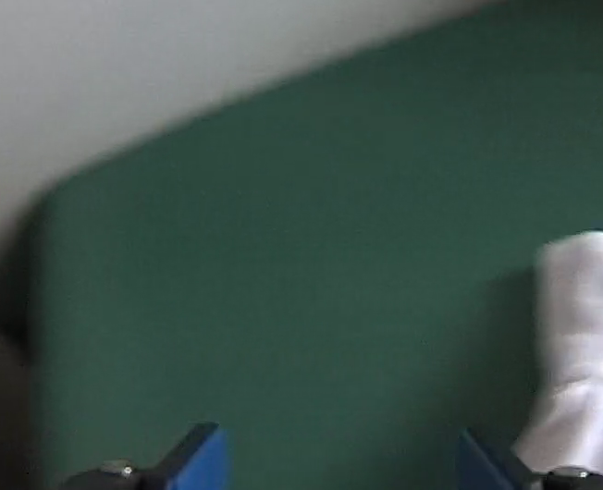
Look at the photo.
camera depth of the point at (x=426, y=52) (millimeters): 392
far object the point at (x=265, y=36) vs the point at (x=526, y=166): point at (x=265, y=36)
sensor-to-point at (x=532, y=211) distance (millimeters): 290
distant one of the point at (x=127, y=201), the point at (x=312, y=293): point at (x=127, y=201)
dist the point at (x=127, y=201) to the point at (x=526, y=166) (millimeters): 217
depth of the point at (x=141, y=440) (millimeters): 272
